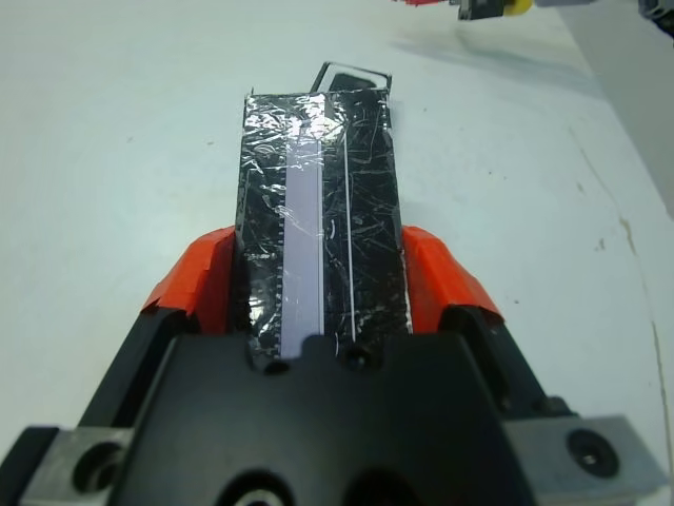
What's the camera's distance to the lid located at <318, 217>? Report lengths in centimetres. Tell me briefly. 11.2 centimeters or so.
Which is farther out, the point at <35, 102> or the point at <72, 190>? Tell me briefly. The point at <35, 102>, it's more distant.
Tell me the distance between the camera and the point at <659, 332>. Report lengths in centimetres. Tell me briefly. 15.1 centimeters, roughly.
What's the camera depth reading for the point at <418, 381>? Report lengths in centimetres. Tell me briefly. Close to 5.2 centimeters.
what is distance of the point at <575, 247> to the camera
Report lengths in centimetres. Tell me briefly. Roughly 17.8 centimeters.
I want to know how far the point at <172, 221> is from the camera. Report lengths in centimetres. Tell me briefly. 14.5 centimeters or so.
